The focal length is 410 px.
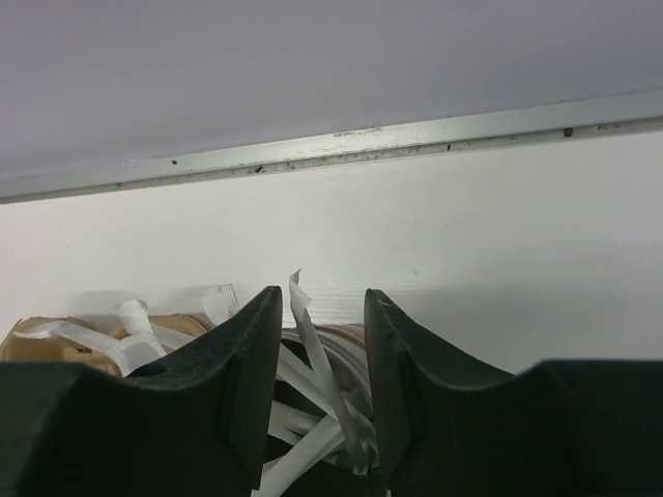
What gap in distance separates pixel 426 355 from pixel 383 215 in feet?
0.81

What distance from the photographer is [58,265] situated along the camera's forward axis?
41.3cm

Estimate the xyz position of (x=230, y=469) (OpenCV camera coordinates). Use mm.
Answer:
(-18, 41, 75)

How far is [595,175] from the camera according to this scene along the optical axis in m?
0.29

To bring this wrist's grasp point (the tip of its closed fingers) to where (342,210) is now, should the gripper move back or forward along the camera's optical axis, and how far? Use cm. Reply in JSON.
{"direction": "forward", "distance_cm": 18.8}

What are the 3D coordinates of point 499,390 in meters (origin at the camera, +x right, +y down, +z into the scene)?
(0.018, 0.015, 0.042)

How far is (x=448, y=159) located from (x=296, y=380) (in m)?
0.21

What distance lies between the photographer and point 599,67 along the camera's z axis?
273mm

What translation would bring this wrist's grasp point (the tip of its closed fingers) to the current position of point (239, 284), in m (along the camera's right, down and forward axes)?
(-0.074, 0.013, 0.203)

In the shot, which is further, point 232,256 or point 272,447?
point 232,256

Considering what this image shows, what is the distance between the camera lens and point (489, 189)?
307 mm

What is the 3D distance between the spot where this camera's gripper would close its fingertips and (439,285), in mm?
179

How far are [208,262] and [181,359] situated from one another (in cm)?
29.5

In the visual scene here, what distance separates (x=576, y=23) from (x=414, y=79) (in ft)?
0.33

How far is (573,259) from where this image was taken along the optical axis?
11.14 inches

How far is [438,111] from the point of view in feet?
1.09

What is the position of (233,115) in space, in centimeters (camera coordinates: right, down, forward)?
(-8.0, -11.0, 33.9)

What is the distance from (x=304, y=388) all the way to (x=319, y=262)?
15.1cm

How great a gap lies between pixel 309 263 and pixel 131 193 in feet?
0.67

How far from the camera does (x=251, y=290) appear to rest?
0.35 m

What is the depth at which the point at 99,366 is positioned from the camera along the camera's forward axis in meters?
0.32

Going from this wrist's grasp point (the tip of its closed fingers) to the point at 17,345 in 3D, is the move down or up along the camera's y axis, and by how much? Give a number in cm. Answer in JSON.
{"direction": "down", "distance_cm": 6.6}

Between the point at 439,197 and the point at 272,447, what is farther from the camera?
the point at 439,197

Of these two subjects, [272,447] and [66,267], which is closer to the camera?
[272,447]

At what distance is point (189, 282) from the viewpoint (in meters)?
0.37
